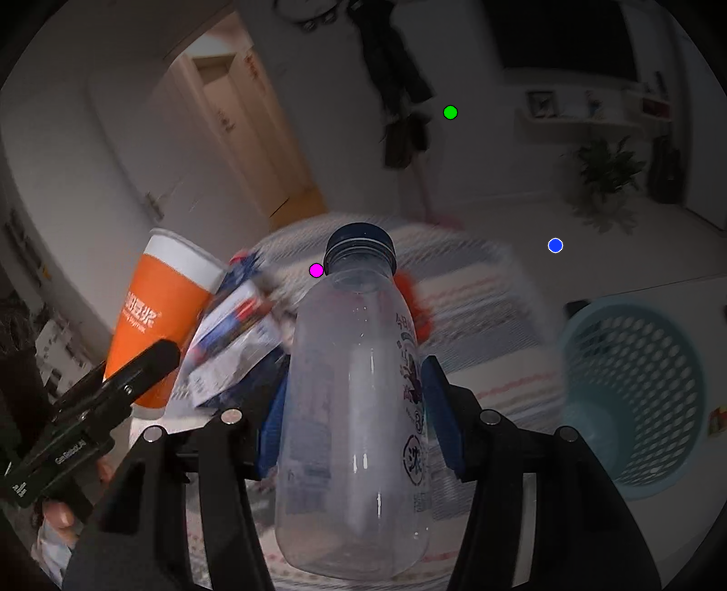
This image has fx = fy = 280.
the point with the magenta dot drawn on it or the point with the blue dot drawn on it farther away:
the point with the blue dot drawn on it
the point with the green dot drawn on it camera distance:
4.3 ft
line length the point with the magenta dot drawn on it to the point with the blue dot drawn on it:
4.6 ft
